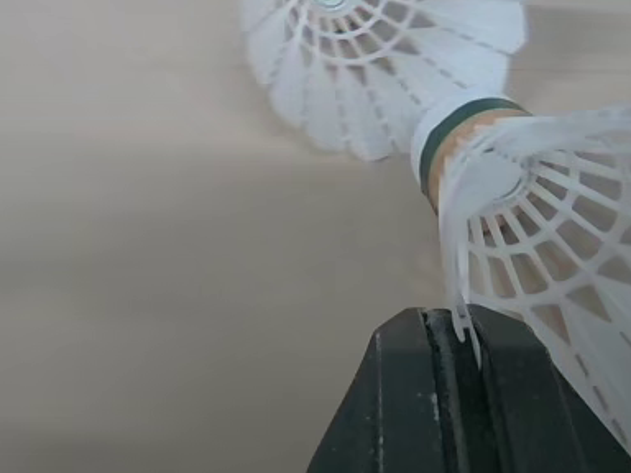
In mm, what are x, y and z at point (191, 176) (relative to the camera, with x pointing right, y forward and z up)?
(-28, 151, 13)

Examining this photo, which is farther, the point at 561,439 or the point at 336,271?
the point at 336,271

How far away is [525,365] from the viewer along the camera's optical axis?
7.2 cm

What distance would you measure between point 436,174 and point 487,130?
0.013 m

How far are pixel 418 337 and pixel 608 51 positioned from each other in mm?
110

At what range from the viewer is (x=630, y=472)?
5.9 centimetres

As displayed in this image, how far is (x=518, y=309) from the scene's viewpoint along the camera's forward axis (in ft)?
0.392

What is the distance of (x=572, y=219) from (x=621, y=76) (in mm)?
45

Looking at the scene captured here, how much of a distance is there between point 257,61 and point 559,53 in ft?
0.244

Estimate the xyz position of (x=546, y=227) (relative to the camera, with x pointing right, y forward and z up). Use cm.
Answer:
(4.6, 12.5, 0.2)

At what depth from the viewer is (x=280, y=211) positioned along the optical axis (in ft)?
0.453

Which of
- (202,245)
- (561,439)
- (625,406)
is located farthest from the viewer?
(202,245)

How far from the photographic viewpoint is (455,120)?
127 millimetres

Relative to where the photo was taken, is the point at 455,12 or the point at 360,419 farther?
the point at 455,12

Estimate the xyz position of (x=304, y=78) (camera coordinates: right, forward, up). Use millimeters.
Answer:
(-2, 156, 38)

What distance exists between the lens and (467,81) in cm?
15.1

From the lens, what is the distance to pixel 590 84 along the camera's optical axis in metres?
0.146

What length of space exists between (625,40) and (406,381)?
0.125 meters

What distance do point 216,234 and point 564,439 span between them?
0.090 metres

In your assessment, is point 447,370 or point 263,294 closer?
point 447,370

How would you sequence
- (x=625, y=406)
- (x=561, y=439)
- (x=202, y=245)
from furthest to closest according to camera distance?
(x=202, y=245)
(x=625, y=406)
(x=561, y=439)

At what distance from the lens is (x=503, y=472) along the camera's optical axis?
5.9 cm

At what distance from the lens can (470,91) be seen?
147mm
